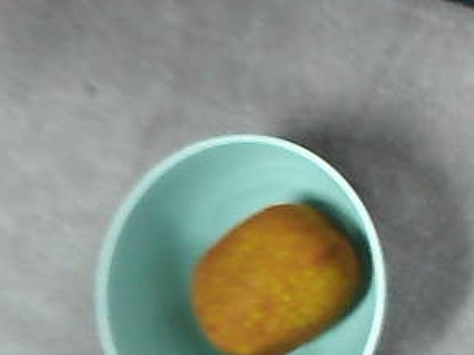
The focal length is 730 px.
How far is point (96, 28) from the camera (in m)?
0.374
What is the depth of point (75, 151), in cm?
37.3
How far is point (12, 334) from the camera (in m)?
0.380
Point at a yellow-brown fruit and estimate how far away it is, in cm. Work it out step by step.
Pixel: (276, 281)
Edges: (203, 329), (345, 235)
Apparent size = √((345 - 203)² + (329 - 235)²) = 170 px
Physical size ≈ 6.8 cm
Depth = focal length · physical size / apparent size = 730 · 6.8 / 170 = 29.2 cm
